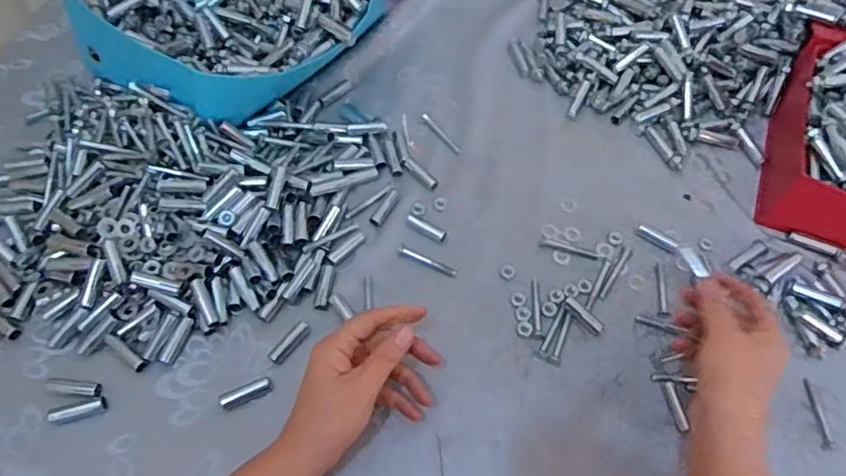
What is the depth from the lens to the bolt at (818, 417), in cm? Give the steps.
Edges: (807, 379), (828, 449)
Physical size across the line of sight ~ 5.9 cm
Apparent size = sqrt((828 - 807)**2 + (449 - 379)**2) = 73 px
Focal length ~ 600 px
Depth = focal length * physical size / apparent size = 600 * 5.9 / 73 = 48.5 cm
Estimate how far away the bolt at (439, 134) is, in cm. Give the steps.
Edges: (421, 114), (458, 154)
Physical size across the line of sight ~ 5.6 cm
Apparent size = sqrt((458 - 421)**2 + (154 - 114)**2) = 54 px
Depth = focal length * physical size / apparent size = 600 * 5.6 / 54 = 62.2 cm
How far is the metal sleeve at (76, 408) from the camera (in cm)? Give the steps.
Edges: (46, 419), (107, 403)
Physical size across the line of sight ~ 4.9 cm
Apparent size = sqrt((107 - 46)**2 + (419 - 403)**2) = 63 px
Depth = focal length * physical size / apparent size = 600 * 4.9 / 63 = 46.7 cm
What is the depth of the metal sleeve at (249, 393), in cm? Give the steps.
Edges: (219, 405), (272, 382)
Physical size across the line of sight ~ 4.6 cm
Apparent size = sqrt((272 - 219)**2 + (405 - 382)**2) = 58 px
Depth = focal length * physical size / apparent size = 600 * 4.6 / 58 = 47.6 cm
